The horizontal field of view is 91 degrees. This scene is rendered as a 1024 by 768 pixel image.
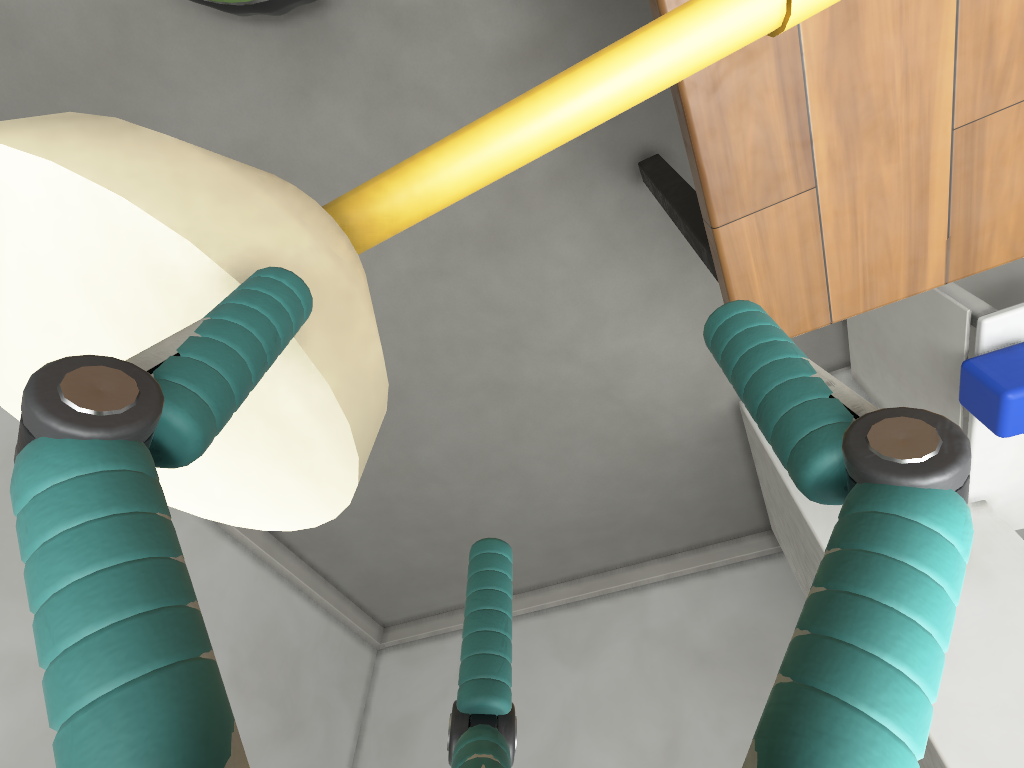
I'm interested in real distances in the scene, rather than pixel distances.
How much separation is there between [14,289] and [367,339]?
0.088 m

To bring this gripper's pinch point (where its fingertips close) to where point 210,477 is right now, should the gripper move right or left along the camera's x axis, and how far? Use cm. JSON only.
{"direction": "left", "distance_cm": 10.2}

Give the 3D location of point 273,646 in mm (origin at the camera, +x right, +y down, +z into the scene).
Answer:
(-998, 1099, 2106)

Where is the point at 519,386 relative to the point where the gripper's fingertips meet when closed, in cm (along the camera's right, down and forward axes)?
(2.8, 0.2, 160.6)

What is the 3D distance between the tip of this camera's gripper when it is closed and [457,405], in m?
1.671

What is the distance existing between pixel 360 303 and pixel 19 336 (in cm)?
9.7

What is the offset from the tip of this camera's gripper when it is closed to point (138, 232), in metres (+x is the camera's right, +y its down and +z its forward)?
(-0.076, -0.038, -0.024)

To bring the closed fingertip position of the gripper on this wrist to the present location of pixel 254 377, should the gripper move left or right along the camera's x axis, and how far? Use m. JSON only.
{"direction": "left", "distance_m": 0.042}

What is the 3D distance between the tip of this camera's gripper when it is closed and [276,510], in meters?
0.103

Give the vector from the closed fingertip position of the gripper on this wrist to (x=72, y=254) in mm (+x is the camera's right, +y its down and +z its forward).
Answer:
(-99, -36, -14)

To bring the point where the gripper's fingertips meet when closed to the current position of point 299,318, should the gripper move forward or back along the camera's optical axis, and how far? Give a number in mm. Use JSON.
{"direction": "back", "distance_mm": 27}

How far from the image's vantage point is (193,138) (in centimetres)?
127.8

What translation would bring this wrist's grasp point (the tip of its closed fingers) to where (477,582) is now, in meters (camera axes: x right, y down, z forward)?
(-0.008, 0.052, 0.017)

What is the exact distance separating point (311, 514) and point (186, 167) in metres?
0.112

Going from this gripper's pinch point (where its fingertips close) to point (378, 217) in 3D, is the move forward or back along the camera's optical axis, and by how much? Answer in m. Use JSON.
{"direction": "forward", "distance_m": 0.057}

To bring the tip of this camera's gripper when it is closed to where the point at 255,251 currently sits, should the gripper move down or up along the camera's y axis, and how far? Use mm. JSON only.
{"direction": "up", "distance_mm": 37}

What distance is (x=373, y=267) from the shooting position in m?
1.481

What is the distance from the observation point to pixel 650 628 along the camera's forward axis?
2140 millimetres

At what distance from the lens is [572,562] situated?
233.9 centimetres

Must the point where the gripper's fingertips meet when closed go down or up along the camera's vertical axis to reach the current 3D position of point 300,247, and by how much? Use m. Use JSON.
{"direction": "up", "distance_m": 0.041}
